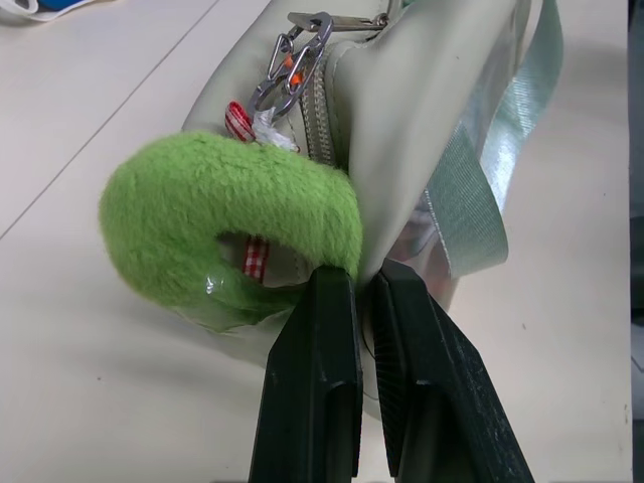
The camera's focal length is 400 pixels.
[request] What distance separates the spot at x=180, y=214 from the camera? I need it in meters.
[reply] It's about 0.078 m away.
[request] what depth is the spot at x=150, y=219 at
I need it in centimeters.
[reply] Looks like 7.8 cm.
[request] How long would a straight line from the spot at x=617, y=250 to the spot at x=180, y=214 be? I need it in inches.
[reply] Close to 10.2 in.
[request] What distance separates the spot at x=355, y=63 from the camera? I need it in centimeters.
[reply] 9.4 cm or so.
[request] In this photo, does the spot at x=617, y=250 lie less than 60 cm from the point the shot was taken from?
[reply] Yep
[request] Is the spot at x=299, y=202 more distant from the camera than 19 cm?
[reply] Nope
